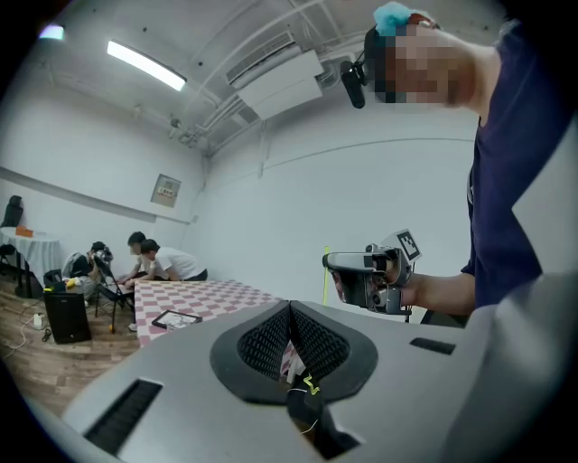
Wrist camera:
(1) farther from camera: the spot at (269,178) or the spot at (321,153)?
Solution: spot at (269,178)
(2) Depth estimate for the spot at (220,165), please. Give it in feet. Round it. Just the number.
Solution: 7
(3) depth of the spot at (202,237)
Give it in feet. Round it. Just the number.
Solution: 7
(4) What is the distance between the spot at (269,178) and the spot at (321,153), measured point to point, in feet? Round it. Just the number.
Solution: 2
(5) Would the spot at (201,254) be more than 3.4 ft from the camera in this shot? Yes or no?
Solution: Yes
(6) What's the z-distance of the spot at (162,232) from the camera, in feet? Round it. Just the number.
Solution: 7
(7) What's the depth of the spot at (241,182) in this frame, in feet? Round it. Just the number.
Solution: 6
